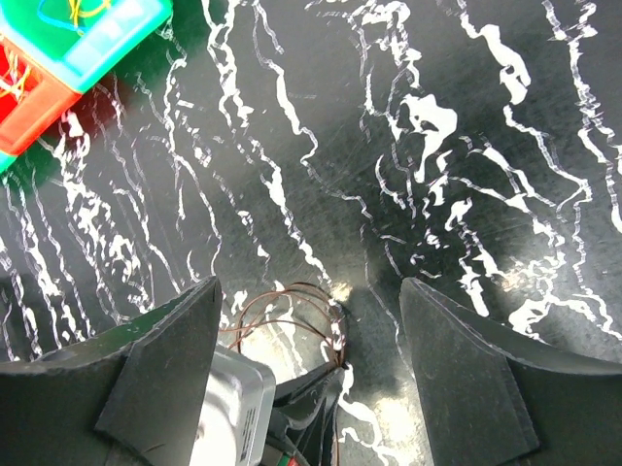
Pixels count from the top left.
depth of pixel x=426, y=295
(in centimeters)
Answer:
12.1
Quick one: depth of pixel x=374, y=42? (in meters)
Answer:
0.262
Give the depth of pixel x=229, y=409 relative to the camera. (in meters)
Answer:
0.132
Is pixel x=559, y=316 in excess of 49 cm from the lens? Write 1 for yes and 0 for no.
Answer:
0
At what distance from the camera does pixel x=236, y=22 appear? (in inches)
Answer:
12.0
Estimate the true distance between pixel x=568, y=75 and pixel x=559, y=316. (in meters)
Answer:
0.144
